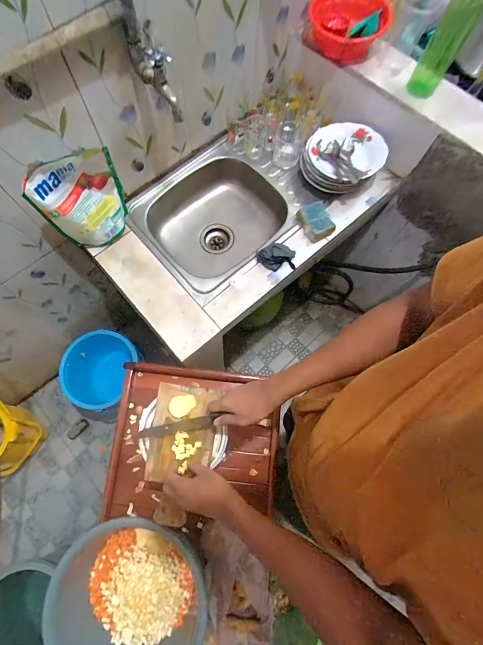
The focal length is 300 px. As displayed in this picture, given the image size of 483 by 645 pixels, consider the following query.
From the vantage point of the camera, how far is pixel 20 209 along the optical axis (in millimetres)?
694

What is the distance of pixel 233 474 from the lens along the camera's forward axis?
2.400 feet

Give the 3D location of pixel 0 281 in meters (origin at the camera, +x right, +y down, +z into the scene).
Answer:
(-0.661, -0.106, 0.782)

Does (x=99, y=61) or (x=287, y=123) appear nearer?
(x=99, y=61)

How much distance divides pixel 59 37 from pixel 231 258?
2.115ft

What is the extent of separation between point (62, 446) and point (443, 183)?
5.557 feet

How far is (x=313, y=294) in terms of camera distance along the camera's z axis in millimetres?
1581

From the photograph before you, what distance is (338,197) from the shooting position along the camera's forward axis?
941mm

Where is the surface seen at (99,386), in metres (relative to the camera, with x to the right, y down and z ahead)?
(-0.568, 0.262, 1.136)

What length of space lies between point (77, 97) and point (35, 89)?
0.274ft

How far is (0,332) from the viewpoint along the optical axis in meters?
0.91

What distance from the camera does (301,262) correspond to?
2.842 ft

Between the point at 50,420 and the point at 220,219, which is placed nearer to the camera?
the point at 220,219

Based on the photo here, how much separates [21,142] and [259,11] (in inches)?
25.18

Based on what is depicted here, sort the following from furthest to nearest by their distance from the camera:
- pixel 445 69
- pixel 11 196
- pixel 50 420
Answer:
pixel 50 420 > pixel 445 69 > pixel 11 196

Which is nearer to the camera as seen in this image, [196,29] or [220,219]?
[196,29]

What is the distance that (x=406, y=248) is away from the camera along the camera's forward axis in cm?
108.9

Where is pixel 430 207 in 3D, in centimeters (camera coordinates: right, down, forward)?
(55.5, -33.3, 96.3)

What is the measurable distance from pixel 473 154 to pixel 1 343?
4.839 feet

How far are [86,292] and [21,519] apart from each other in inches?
40.53

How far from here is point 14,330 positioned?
0.96 m

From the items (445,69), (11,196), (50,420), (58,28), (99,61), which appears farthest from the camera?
(50,420)

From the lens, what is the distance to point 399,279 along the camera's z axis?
4.001ft
